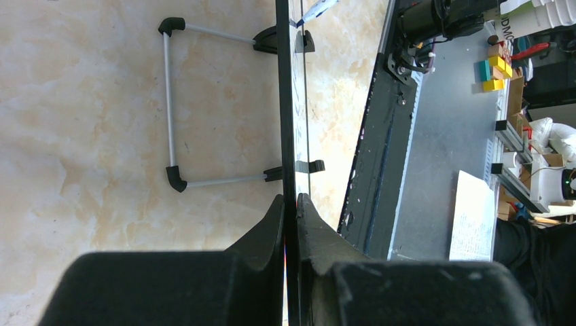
**how far away is the point at (441, 203) from the camera in this shot
Use cm.**
58.1

**Any idea how far the point at (113, 73) is from the point at (15, 136)? Use cm.**
8.1

**The point at (301, 238) from the point at (507, 139), distance? Use cm.**
95.6

**Which object, the point at (241, 113) or the point at (113, 73), has more distance to the camera?**
point at (241, 113)

**Say how much deeper the point at (15, 136) sits than the point at (301, 238). Use cm.**
11.3

**How much more depth does the point at (507, 139) have than the point at (445, 244)? Use cm.**
23.7

